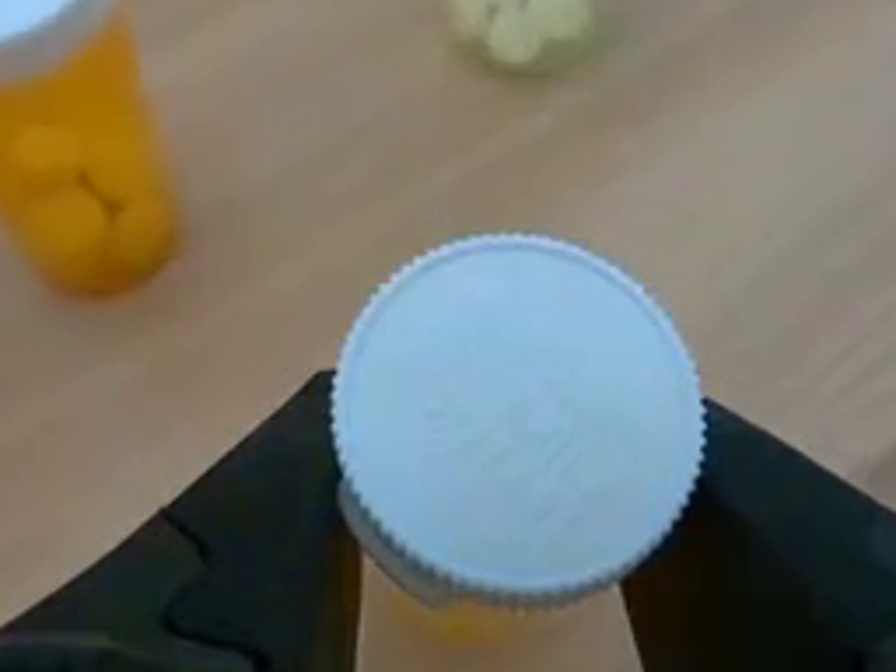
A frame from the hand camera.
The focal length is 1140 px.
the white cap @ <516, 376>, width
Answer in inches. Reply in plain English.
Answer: It measures about 1.0 inches.
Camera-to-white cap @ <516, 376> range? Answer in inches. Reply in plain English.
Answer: It's roughly 3.2 inches from the lens.
